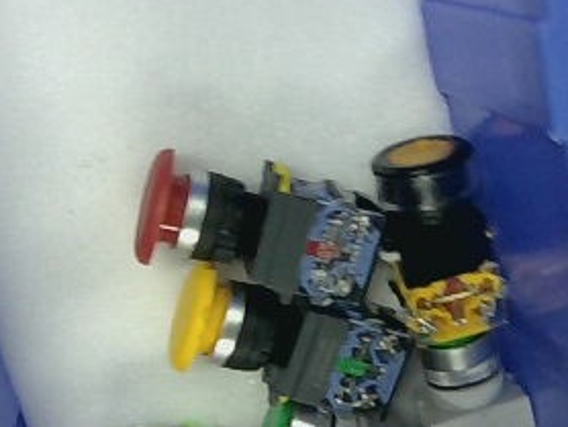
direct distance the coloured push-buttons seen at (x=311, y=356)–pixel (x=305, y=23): 112 millimeters
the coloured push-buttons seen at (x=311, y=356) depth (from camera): 308 millimeters
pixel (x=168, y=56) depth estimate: 319 millimeters
